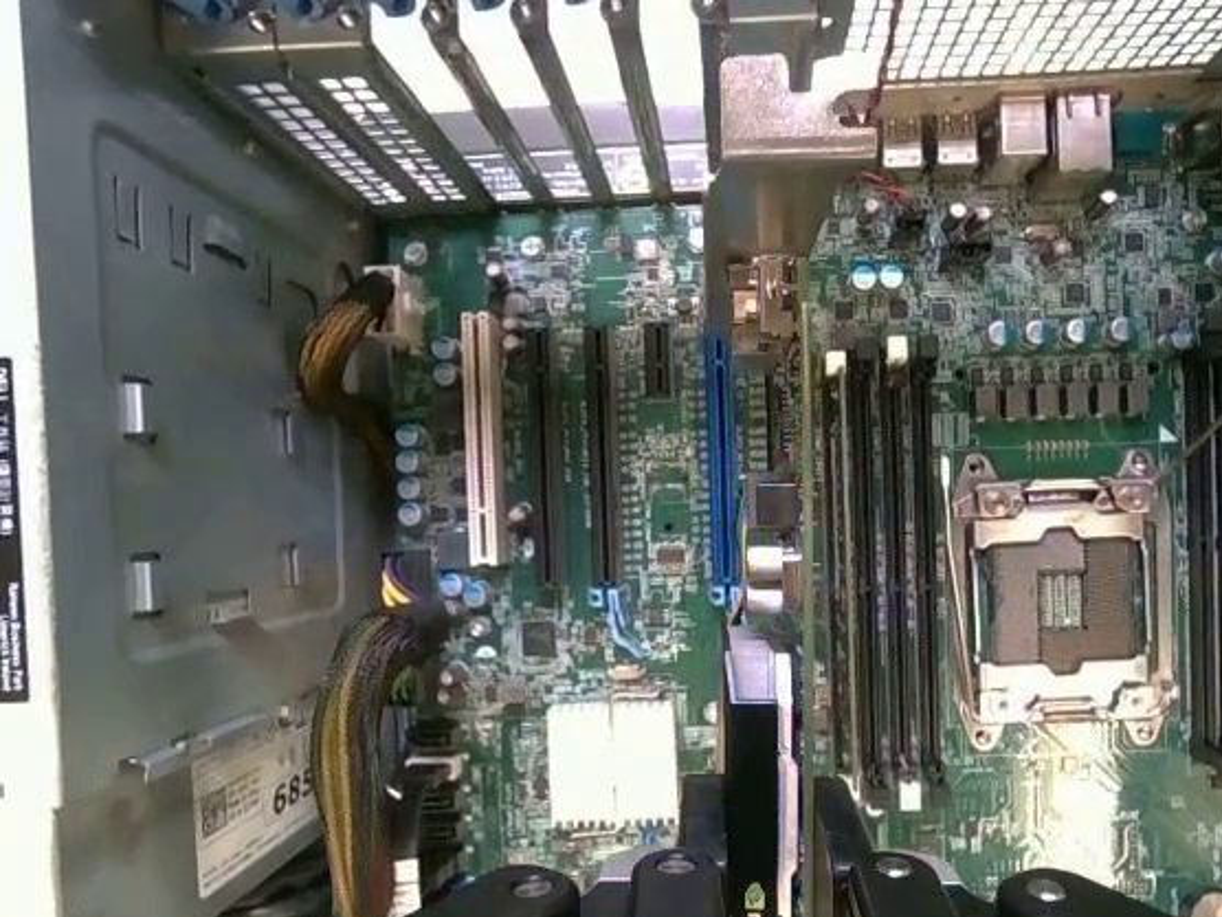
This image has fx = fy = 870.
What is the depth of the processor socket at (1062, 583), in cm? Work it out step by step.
Physical span ≈ 8.2 cm
Edges: (1059, 481), (1068, 720)
Span in pixels = √((1068 − 1059)² + (720 − 481)²) = 239 px
Distance from the camera = focal length × physical span ÷ span in pixels = 870 × 8.2 ÷ 239 = 29.8 cm
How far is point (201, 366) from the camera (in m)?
0.21
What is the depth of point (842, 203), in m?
0.30
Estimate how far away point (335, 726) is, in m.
0.23
